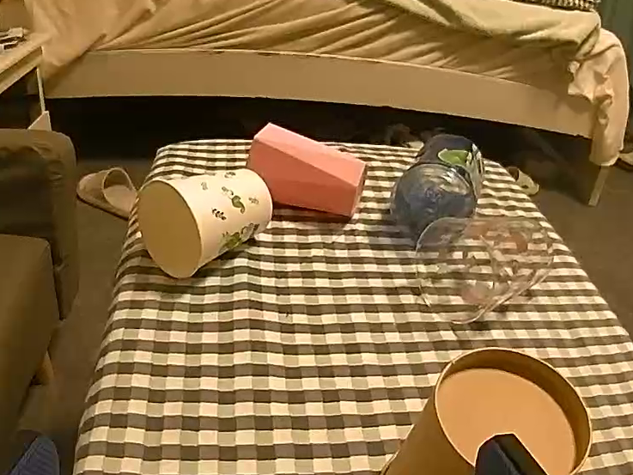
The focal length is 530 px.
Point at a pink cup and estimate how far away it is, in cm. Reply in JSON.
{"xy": [307, 170], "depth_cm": 42.5}
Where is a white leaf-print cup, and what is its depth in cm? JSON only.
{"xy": [204, 222], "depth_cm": 34.1}
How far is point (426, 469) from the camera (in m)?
0.198
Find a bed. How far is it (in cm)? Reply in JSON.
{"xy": [312, 20], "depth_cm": 128.1}
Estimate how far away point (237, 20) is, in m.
1.284
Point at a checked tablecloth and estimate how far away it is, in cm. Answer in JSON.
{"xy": [269, 389], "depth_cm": 30.5}
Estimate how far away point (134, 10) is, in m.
1.264
